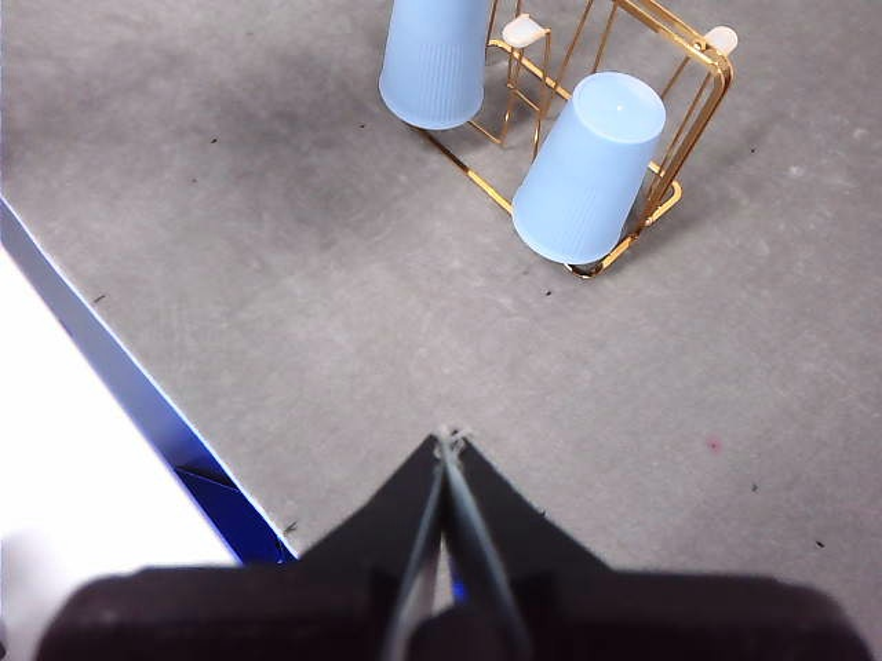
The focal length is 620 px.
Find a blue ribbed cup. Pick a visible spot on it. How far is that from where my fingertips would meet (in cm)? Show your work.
Where the fingertips would meet: at (456, 477), depth ≈ 12.3 cm
Blue ribbed cup: at (573, 198), depth ≈ 39.0 cm
Ahead = object depth − fingertip depth = 39.0 − 12.3 = 26.7 cm
Right of the fingertips ≈ 7.6 cm
Down from the fingertips ≈ -11.1 cm
Total distance = √(ahead² + right² + down²) = √(26.7² + 7.6² + (-11.1)²) = 29.9 cm
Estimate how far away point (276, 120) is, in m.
0.52
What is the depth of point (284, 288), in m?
0.46
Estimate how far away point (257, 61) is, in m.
0.54
